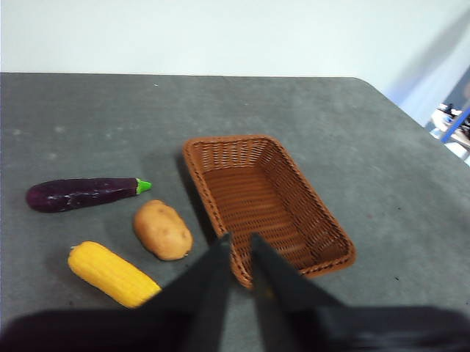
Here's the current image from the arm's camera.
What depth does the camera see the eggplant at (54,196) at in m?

~0.454 m.

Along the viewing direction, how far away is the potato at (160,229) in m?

~0.436 m.

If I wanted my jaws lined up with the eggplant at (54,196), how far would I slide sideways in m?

Left by 0.252 m.

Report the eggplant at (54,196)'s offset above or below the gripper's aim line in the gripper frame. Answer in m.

Down by 0.112 m.

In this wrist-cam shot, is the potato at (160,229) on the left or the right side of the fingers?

Left.

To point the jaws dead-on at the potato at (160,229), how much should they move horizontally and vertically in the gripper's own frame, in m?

Left by 0.105 m, down by 0.145 m.

